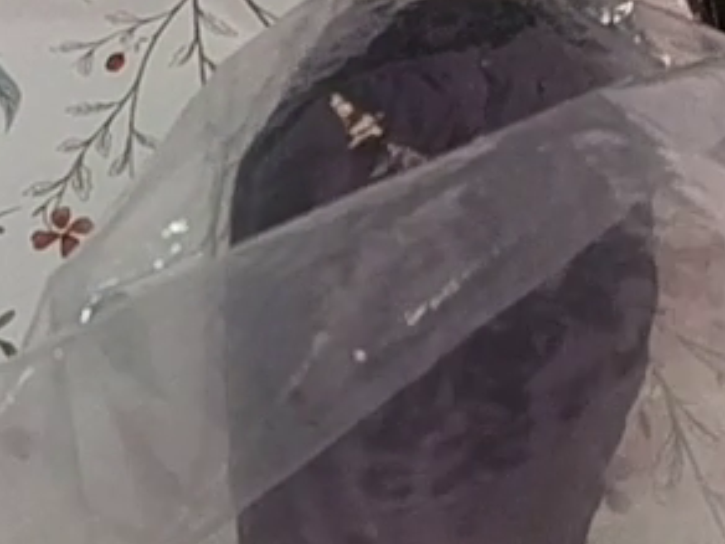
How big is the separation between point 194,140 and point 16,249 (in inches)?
1.99

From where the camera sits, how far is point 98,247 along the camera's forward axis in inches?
7.27

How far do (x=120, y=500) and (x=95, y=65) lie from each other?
5.18 inches

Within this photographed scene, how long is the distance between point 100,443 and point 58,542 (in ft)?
0.069

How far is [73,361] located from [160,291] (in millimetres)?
23

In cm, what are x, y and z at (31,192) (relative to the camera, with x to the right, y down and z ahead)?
(-8.1, -2.0, 19.7)

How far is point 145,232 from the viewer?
18.5 cm

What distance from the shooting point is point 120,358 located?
163mm

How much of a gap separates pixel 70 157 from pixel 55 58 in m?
0.042

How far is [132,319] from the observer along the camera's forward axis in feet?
0.552

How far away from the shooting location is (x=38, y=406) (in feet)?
0.522

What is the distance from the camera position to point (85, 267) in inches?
7.14

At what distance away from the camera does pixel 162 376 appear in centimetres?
16.0

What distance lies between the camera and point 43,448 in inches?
6.05

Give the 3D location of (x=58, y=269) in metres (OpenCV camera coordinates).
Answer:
(-0.069, -0.001, 0.183)

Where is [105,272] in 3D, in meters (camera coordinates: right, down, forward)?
(-0.056, 0.000, 0.179)

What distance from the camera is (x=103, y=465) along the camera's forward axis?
151 millimetres
